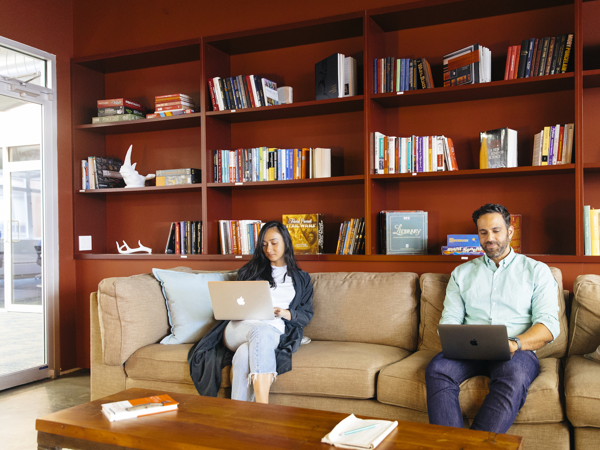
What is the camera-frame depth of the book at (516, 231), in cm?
301.6
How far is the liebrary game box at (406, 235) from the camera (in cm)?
312.5
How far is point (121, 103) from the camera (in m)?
3.83
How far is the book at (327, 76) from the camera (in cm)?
327.3
